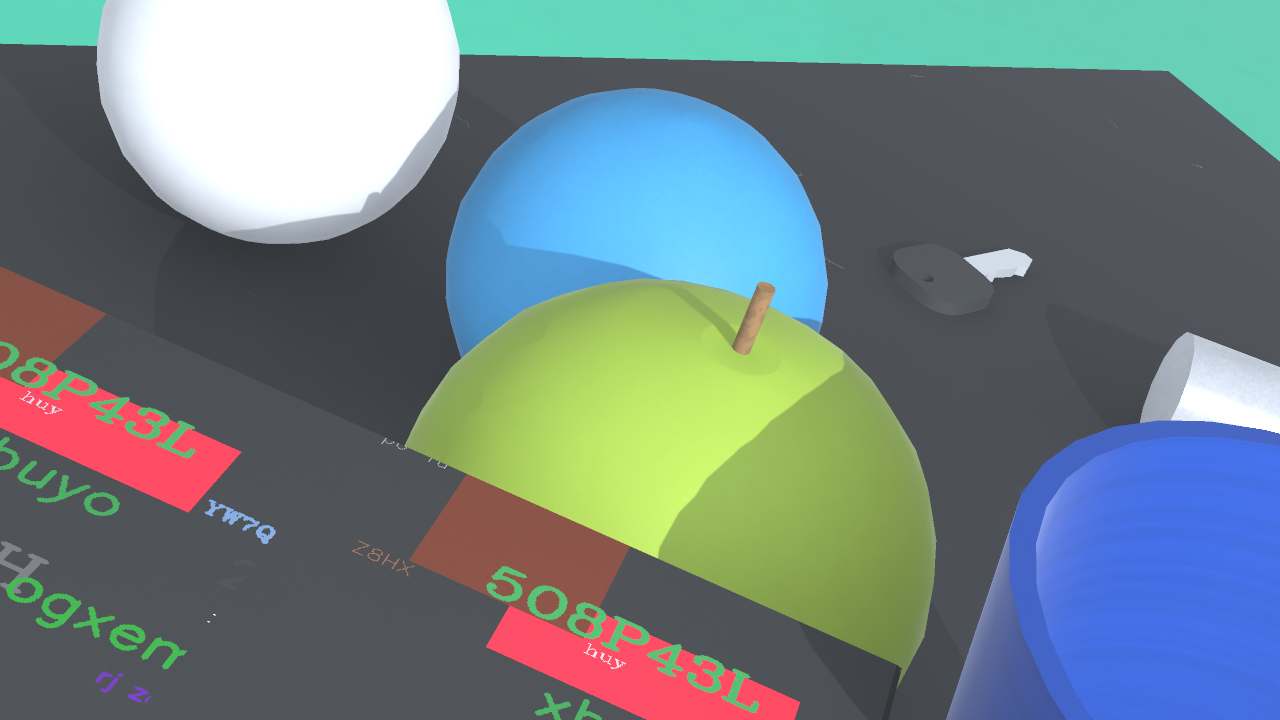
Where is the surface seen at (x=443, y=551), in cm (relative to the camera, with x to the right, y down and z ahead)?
(-2.1, 2.0, 20.2)

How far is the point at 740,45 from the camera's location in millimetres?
2791

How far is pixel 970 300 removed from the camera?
0.43 metres

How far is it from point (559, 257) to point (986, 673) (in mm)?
126

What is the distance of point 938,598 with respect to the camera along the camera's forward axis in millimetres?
342

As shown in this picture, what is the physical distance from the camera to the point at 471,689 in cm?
18.7

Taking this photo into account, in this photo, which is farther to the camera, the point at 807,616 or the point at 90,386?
the point at 807,616

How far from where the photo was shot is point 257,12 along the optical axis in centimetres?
32.3

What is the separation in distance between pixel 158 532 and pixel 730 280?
0.13 metres

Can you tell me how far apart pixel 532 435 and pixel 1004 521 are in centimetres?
15.4

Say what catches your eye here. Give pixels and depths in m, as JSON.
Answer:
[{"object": "key", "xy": [953, 276], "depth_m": 0.434}]

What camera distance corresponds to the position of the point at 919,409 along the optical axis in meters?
0.39

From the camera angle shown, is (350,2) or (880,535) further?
(350,2)

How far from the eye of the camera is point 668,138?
308 mm

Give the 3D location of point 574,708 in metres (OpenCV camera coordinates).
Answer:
(-0.007, 0.035, 0.189)

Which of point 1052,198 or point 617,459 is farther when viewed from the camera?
point 1052,198

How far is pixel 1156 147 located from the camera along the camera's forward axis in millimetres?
541

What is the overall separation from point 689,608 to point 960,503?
6.75 inches
